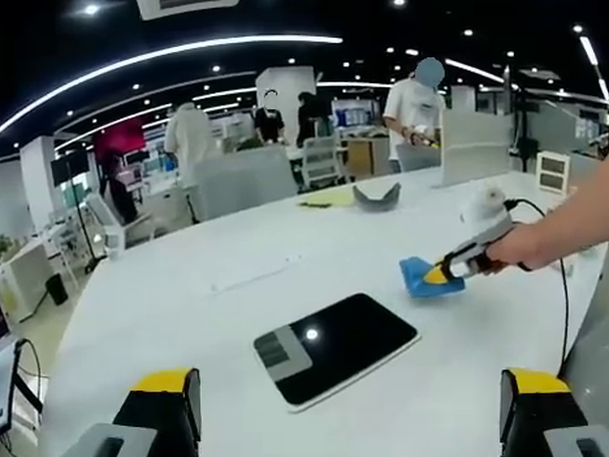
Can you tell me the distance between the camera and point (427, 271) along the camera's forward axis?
44.5cm

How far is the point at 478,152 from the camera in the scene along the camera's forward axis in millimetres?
1206

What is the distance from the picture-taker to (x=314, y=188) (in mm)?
3301

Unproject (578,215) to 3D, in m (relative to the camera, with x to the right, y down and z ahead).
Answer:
(0.333, -0.027, 0.213)

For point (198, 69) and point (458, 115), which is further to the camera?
point (198, 69)

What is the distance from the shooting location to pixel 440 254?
23.89 inches

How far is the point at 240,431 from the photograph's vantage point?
276mm

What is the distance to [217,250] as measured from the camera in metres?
0.833

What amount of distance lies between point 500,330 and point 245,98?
23.259 feet

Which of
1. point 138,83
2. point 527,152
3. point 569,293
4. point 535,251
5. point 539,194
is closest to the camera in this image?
point 535,251

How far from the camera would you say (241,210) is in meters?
1.257

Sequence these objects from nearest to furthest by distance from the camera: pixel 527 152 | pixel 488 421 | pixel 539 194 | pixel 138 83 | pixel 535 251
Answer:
1. pixel 488 421
2. pixel 535 251
3. pixel 539 194
4. pixel 527 152
5. pixel 138 83

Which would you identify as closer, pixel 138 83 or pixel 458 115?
pixel 458 115

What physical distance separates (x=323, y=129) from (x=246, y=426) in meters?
4.178

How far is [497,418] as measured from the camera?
211mm

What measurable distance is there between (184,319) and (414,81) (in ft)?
6.105

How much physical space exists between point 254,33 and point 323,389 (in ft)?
15.122

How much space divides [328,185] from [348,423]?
10.540 ft

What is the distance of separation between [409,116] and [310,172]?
173.2 cm

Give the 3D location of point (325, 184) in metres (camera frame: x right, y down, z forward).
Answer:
(0.257, -0.544, 3.357)

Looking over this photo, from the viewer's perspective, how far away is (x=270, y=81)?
18.111 ft

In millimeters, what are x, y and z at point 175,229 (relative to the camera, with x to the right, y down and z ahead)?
(-1337, -9, 2618)

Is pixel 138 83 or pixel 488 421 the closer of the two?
pixel 488 421
